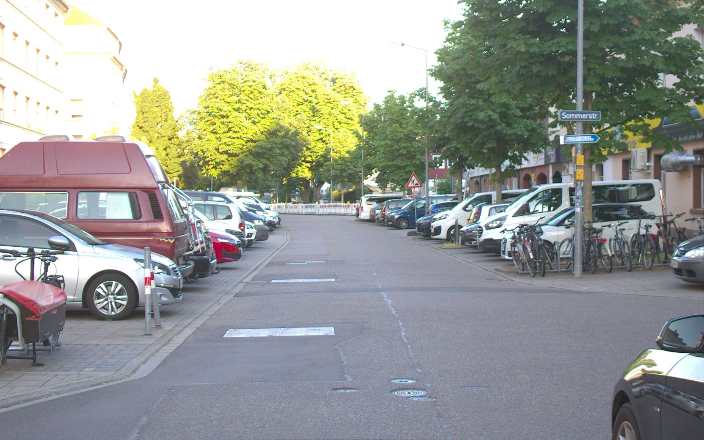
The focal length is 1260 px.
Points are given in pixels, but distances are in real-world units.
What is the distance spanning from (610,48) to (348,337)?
47.9 ft

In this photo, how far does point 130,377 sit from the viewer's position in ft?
36.6

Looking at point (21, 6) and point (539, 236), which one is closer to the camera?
point (539, 236)

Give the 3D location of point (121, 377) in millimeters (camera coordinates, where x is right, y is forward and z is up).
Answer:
(-2020, 11142, -1428)

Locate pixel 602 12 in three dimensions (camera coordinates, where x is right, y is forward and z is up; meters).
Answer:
(5.33, 26.54, 4.27)

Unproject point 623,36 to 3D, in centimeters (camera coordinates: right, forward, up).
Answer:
(577, 2642, 375)

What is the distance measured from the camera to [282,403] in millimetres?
9490

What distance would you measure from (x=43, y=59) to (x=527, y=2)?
4685 cm

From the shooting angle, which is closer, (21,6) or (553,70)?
(553,70)

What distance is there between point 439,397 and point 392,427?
1467mm

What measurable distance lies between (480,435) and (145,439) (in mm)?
2172

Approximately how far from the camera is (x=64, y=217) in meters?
17.2

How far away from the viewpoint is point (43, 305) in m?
11.1

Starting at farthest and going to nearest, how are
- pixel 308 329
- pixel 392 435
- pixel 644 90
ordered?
1. pixel 644 90
2. pixel 308 329
3. pixel 392 435

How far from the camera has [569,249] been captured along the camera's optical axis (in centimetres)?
2661

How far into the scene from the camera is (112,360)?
12276 mm

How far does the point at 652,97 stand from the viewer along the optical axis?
26488 millimetres

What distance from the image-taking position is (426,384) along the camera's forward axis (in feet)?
34.6

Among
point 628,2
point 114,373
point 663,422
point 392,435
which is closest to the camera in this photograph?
point 663,422

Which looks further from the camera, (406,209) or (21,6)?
(406,209)

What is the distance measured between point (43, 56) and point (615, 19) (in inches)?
1926

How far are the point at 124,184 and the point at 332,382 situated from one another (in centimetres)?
923

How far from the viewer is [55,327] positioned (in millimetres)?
11489
